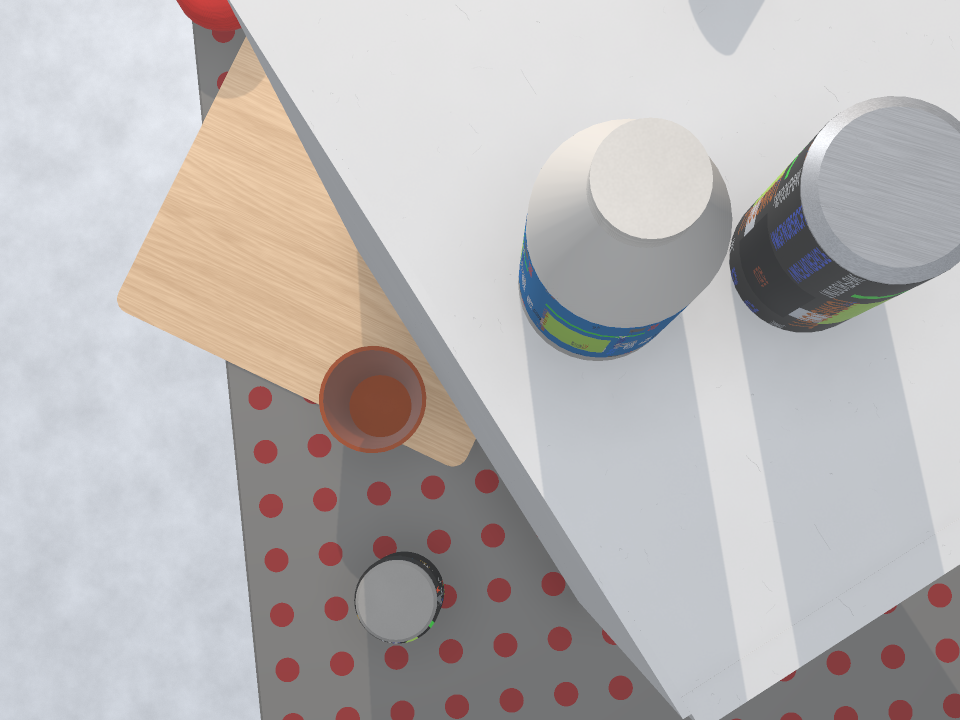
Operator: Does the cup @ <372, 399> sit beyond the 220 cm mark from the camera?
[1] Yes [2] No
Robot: [2]
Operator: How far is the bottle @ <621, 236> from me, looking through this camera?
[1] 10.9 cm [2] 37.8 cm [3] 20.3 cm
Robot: [2]
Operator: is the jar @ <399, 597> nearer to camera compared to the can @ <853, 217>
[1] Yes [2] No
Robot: [2]
